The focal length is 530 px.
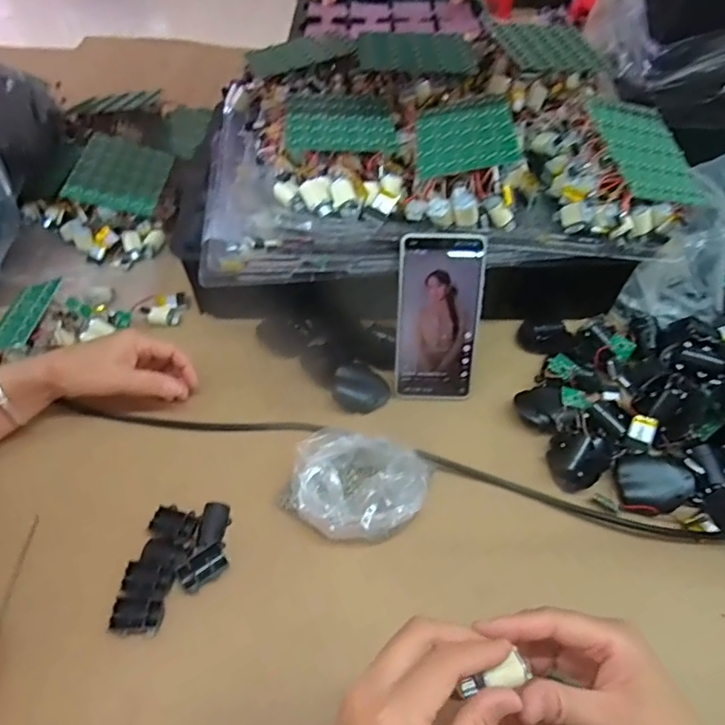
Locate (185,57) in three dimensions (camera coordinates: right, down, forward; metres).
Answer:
(-0.365, -0.630, 1.086)

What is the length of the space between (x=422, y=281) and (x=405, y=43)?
30.7 cm

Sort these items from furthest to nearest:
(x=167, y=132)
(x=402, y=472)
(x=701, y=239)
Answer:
(x=167, y=132), (x=701, y=239), (x=402, y=472)

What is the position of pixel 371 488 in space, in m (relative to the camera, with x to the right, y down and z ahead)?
(0.007, 0.104, 0.435)

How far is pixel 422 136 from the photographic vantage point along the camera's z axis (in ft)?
1.679

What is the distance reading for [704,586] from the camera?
1.384ft

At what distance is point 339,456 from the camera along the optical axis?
0.476 meters

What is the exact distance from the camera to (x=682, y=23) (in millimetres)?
814

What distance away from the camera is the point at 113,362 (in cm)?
48.8

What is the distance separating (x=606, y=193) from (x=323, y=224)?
26.1 cm

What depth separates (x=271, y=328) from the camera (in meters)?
0.598

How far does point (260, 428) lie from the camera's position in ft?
1.737

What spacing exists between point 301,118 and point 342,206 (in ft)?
0.372

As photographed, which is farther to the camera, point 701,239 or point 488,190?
point 701,239

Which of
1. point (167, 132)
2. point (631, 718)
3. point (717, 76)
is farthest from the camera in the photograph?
point (717, 76)

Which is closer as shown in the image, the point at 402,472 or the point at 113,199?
the point at 402,472

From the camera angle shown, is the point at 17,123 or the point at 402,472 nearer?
the point at 402,472

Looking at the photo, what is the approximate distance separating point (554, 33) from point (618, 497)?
0.549 meters

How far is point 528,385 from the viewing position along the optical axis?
0.548m

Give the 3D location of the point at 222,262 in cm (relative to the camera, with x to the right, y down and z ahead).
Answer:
(-13.3, -9.5, 49.6)

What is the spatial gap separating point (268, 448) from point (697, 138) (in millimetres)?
1061

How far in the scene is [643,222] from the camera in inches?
19.40

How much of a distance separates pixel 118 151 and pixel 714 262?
765 millimetres
